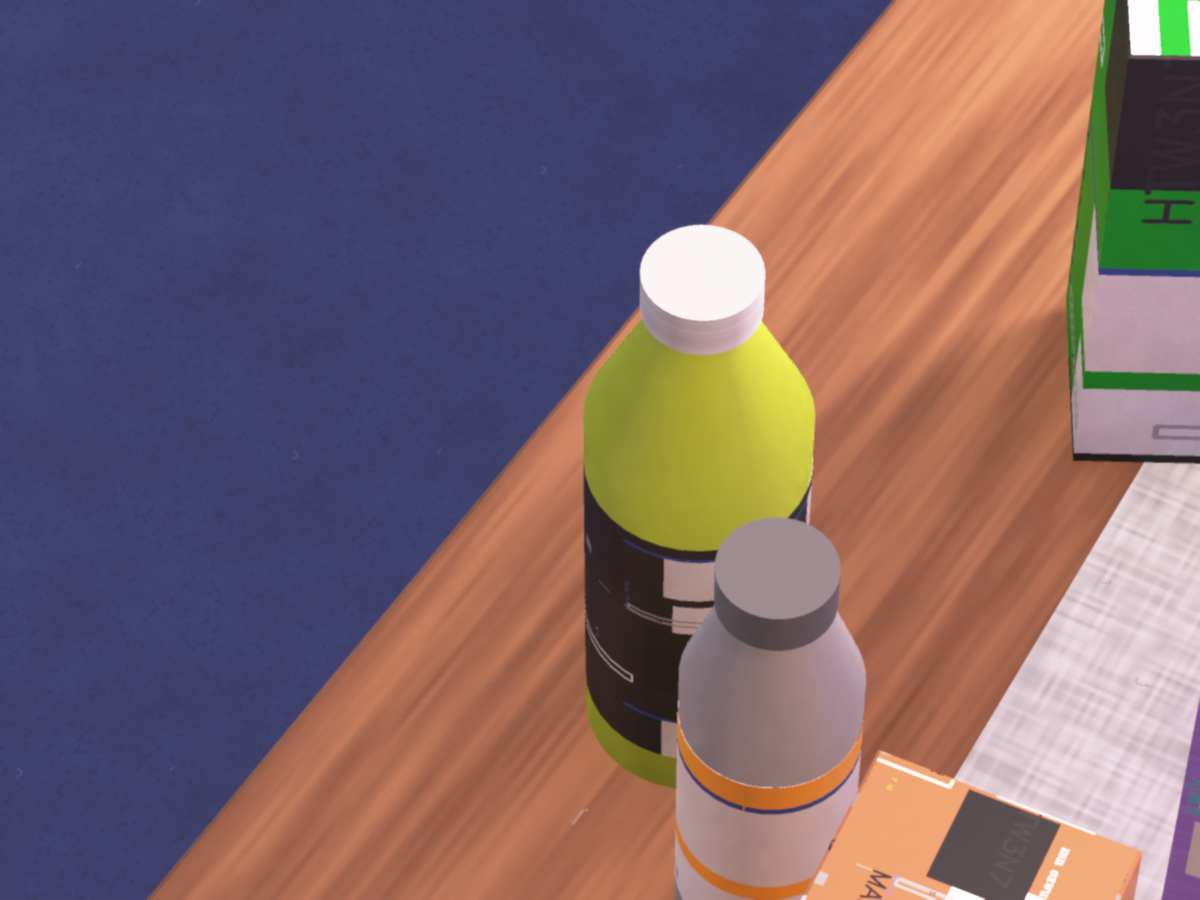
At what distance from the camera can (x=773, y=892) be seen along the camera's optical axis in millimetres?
1088

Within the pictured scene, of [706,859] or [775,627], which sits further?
[706,859]

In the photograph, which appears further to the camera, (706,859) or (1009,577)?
(1009,577)

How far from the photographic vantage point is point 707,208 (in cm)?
218.4

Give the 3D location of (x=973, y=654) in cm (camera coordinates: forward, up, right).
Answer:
(118.2, -5.6, 10.3)

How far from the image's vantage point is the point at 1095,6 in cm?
133.2

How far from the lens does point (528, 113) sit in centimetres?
222.4

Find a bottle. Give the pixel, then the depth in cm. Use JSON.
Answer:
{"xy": [766, 719], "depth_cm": 103.2}

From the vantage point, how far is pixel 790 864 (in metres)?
1.078

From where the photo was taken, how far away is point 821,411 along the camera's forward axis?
123.4cm

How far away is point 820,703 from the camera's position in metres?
1.033

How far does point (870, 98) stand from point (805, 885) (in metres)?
0.311

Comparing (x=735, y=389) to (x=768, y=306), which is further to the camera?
(x=768, y=306)

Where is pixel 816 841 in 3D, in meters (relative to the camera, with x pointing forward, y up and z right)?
(1.075, -0.098, 0.054)

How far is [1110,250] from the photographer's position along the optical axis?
1146mm

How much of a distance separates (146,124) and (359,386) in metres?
0.210

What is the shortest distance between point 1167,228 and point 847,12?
1142 mm

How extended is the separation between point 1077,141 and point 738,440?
0.288 meters
